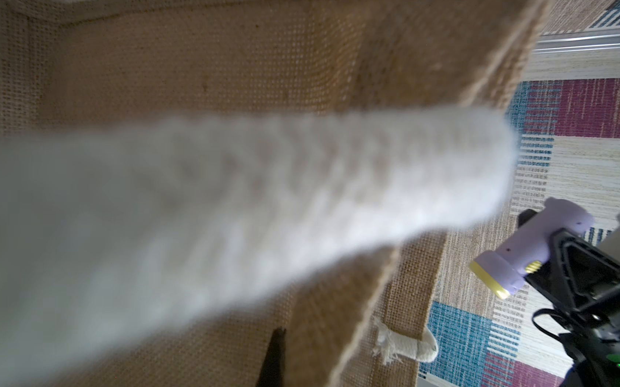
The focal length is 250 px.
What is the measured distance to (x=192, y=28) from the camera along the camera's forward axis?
0.10 m

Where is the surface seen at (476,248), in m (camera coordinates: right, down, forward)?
(0.470, 0.144, 0.736)

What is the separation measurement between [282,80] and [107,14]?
0.368 feet

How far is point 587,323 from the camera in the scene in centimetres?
32.3

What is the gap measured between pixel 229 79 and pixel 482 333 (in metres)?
0.92

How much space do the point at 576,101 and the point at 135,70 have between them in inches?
35.99

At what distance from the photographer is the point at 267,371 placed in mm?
69

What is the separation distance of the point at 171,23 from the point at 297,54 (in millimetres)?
66

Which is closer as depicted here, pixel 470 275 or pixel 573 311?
pixel 573 311

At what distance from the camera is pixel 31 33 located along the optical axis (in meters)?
0.13

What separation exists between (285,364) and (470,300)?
852mm

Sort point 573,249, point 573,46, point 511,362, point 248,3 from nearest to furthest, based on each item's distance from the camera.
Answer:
1. point 248,3
2. point 573,249
3. point 573,46
4. point 511,362

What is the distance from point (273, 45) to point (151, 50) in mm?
66

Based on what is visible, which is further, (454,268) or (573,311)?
(454,268)

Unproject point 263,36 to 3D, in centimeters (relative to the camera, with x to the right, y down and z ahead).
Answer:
(-1.9, -5.9, 9.5)

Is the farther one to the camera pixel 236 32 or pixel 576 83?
pixel 576 83

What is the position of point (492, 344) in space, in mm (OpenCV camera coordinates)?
(499, 388, 726)

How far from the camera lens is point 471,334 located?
74.9 cm

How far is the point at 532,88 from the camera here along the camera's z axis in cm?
66.9

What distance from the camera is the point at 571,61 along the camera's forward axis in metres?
0.64

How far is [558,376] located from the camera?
26.23 inches

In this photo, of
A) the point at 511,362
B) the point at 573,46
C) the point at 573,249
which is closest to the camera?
the point at 573,249

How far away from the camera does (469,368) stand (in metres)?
0.76
